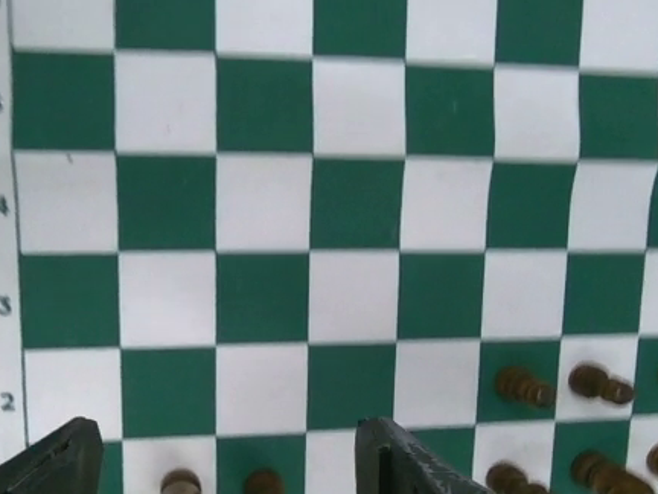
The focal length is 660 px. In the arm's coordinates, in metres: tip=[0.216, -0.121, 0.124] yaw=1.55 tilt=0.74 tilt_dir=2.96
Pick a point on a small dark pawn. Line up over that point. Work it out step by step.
Small dark pawn: at (518, 386)
Spot straight below the gripper: (208, 358)
Gap right in the image ≈ 0.124 m
Gap up in the image ≈ -0.011 m
Image right, in the arm's axes = (cos(yaw), sin(yaw)) = (cos(1.55), sin(1.55)) = (0.021, 1.000)
Image up, in the arm's axes = (-sin(yaw), cos(yaw)) = (-1.000, 0.021)
Move = gap right × image right + gap up × image up = 0.124 × (0.021, 1.000) + (-0.011) × (-1.000, 0.021) = (0.014, 0.124) m
New position = tip + move = (0.216, -0.121) + (0.014, 0.124) = (0.230, 0.003) m
Length of the move = √(0.014² + 0.124²) = 0.125 m
Already lined up (within 0.02 m)? 0.125 ≥ 0.02, so no
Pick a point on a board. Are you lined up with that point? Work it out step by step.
Board: at (366, 176)
Spot straight below the gripper: (208, 358)
Gap right in the image ≈ 0.063 m
Gap up in the image ≈ 0.072 m
Image right, in the arm's axes = (cos(yaw), sin(yaw)) = (cos(1.55), sin(1.55)) = (0.021, 1.000)
Image up, in the arm's axes = (-sin(yaw), cos(yaw)) = (-1.000, 0.021)
Move = gap right × image right + gap up × image up = 0.063 × (0.021, 1.000) + 0.072 × (-1.000, 0.021) = (-0.071, 0.065) m
New position = tip + move = (0.216, -0.121) + (-0.071, 0.065) = (0.145, -0.056) m
Length of the move = √((-0.071)² + 0.065²) = 0.096 m
Lined up (within 0.02 m)? 0.096 ≥ 0.02, so no
